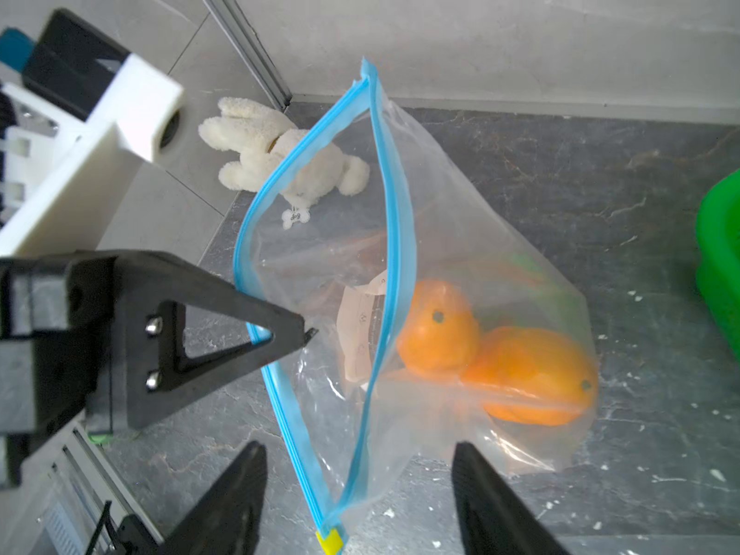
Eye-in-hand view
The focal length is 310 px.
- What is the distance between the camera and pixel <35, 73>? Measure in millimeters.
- 100 mm
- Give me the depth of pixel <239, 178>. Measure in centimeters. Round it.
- 53 cm
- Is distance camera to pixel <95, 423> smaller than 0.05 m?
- no
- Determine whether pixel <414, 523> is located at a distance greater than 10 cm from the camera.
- yes
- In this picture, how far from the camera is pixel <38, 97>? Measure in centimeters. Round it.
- 10 cm
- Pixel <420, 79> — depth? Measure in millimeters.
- 513 mm
